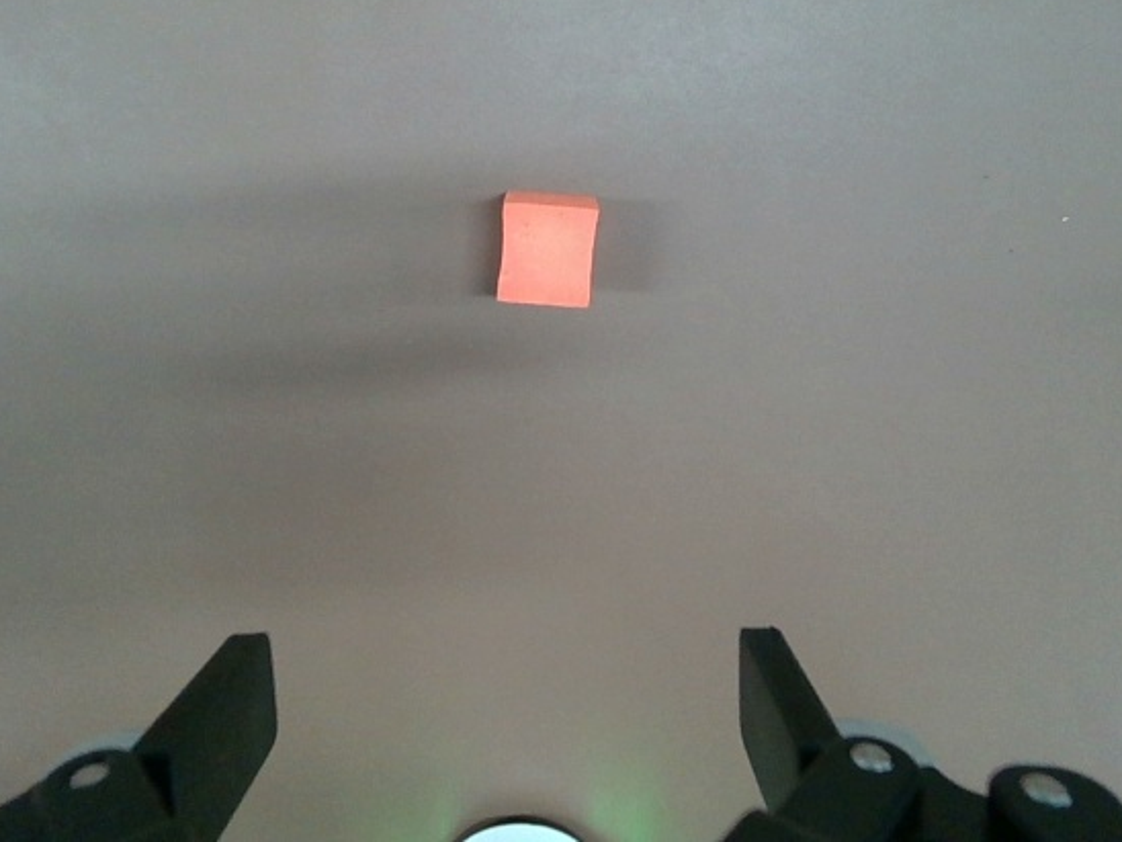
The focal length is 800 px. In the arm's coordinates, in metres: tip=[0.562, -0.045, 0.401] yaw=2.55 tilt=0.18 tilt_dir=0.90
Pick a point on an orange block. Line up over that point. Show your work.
Orange block: at (547, 248)
Where the gripper would land: (544, 283)
Offset right in the picture ≈ 0.002 m
Offset up in the picture ≈ 0.022 m
Picture right, in the arm's axes = (cos(yaw), sin(yaw)) = (cos(2.55), sin(2.55)) = (-0.830, 0.558)
Picture up, in the arm's axes = (-sin(yaw), cos(yaw)) = (-0.558, -0.830)
Move = offset right · picture right + offset up · picture up = 0.002 · (-0.830, 0.558) + 0.022 · (-0.558, -0.830) = (-0.014, -0.017) m
Target = tip + move = (0.562, -0.045) + (-0.014, -0.017) = (0.548, -0.062) m
Distance to move = √((-0.014)² + (-0.017)²) = 0.022 m
Lined up already (within 0.02 m)? 0.022 ≥ 0.02, so no
